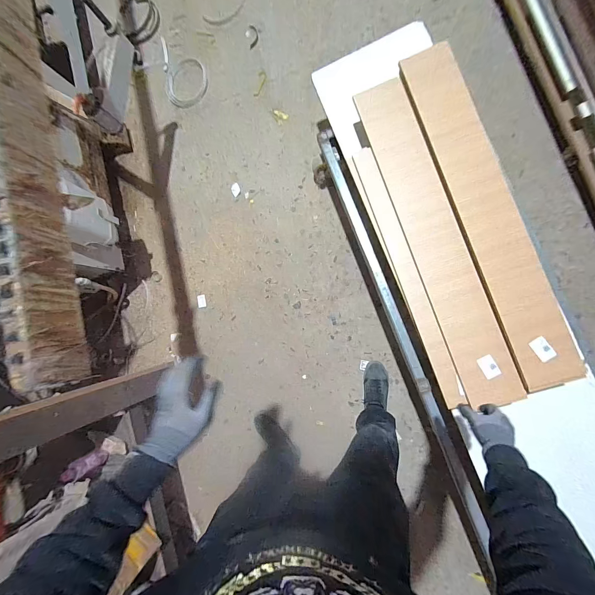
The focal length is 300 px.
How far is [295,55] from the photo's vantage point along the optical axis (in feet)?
4.46

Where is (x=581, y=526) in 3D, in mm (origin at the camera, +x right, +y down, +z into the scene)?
(1065, 858, 1107)

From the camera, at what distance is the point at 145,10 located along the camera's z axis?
4.841 ft

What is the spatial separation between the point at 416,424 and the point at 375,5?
5.957 feet

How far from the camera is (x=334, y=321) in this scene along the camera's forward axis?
1325 mm

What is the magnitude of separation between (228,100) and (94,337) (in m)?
1.31

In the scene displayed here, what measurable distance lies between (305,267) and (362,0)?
1.18 meters

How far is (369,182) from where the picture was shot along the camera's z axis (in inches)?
37.30

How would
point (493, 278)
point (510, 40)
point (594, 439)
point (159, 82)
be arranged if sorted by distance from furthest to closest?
point (159, 82)
point (510, 40)
point (594, 439)
point (493, 278)

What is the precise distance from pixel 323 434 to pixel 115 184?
5.087 ft

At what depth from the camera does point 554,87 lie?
1051 millimetres

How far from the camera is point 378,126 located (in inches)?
36.82

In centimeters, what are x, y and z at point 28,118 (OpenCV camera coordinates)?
(-54.6, -36.3, 60.0)

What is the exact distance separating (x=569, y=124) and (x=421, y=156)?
2.096 feet

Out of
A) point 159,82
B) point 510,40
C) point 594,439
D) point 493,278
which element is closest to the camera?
point 493,278

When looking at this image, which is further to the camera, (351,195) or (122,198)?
(122,198)

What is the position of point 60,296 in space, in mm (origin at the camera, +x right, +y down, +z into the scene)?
(-471, -1, 588)

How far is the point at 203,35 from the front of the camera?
1.42 m

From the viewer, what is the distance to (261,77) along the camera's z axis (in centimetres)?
138.7

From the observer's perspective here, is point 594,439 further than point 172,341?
No

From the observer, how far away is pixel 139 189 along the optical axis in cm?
148.9

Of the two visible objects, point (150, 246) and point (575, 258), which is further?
point (150, 246)

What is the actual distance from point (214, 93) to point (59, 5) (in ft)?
2.29
